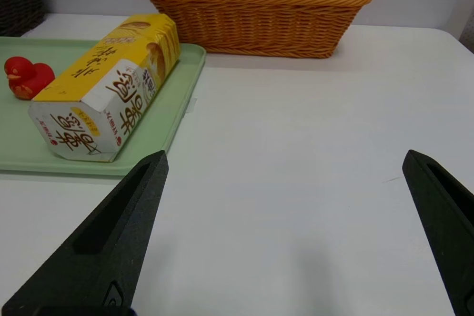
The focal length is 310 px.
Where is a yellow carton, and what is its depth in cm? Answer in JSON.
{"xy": [102, 90], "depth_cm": 24.5}
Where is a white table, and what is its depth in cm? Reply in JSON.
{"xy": [307, 190], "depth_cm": 25.5}
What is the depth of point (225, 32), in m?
0.419
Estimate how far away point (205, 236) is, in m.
0.220
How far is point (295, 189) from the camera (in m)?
0.256
